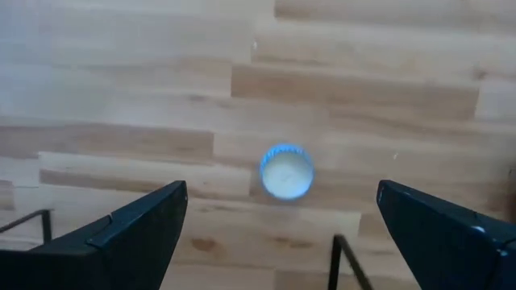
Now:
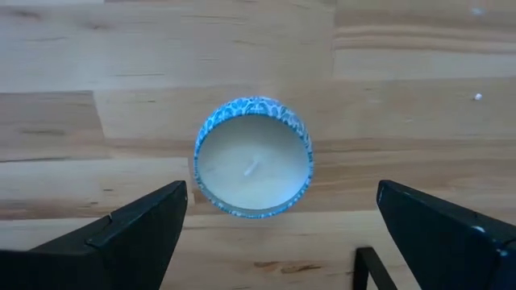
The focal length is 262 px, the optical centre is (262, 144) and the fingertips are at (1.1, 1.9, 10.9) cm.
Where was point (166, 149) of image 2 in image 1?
[241, 165]
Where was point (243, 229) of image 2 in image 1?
[271, 214]
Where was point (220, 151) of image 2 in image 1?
[273, 166]
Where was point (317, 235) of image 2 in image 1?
[312, 224]
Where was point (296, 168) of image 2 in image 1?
[305, 179]
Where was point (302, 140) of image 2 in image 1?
[310, 166]
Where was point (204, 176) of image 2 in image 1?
[264, 177]
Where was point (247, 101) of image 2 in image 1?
[288, 145]
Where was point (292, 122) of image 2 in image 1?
[306, 157]
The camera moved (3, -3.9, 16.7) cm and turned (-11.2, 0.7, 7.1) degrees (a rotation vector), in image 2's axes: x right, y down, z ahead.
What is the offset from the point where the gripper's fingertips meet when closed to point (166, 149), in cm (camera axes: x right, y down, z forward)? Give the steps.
Match in image 1: (241, 165)
Lens distortion: small
Corrected for the turn = (241, 165) rotated by (11.2, -0.7, -7.1) degrees = (237, 116)
Disparity in x = 237 - 166 = 71 px
Pixels from centre = 237 - 262 = -25 px
Depth = (focal length * move right - pixels from centre * move ahead) / disparity = (262 * 3 - (-25) * 16.7) / 71 = (786 - (-417.5)) / 71 = 1203.5 / 71 = 17.0 cm
Right of the camera = (x - centre x) * depth / focal length = (166 - 262) * 17.0 / 262 = -6.2 cm
Down from the camera = (y - centre y) * depth / focal length = (149 - 144) * 17.0 / 262 = 0.3 cm
Offset = (right, down, depth) - fingertips = (-6.2, 0.3, 17.0) - (1.1, 1.9, 10.9) = (-7.3, -1.6, 6.1) cm
Is that point where the fingertips would close? no
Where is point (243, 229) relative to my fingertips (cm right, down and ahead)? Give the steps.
Match in image 1: (271, 214)
Lens distortion: small
Corrected for the turn = (271, 214) rotated by (11.2, -0.7, -7.1) degrees = (273, 160)
Disparity in y = 160 - 229 = -69 px
Pixels from centre = 160 - 144 = 16 px
Depth = (focal length * move down - pixels from centre * move ahead) / disparity = (262 * (-3.9) - 16 * 16.7) / (-69) = (-1021.8 - 267.2) / (-69) = -1289 / (-69) = 18.7 cm
Right of the camera = (x - centre x) * depth / focal length = (243 - 262) * 18.7 / 262 = -1.4 cm
Down from the camera = (y - centre y) * depth / focal length = (229 - 144) * 18.7 / 262 = 6.1 cm
Offset = (right, down, depth) - fingertips = (-1.4, 6.1, 18.7) - (1.1, 1.9, 10.9) = (-2.5, 4.2, 7.8) cm
Is that point where the fingertips would close? no
